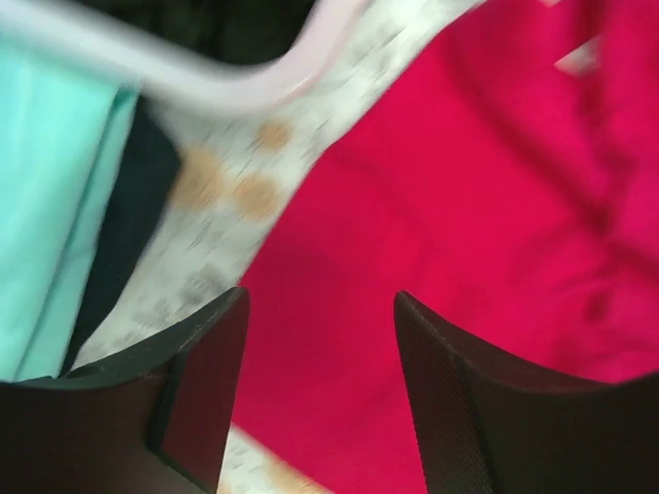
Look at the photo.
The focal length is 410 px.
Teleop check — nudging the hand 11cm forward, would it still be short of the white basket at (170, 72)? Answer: no
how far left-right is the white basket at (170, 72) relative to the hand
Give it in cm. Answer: left 5.2cm
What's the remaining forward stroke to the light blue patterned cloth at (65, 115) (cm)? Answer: 8.9cm
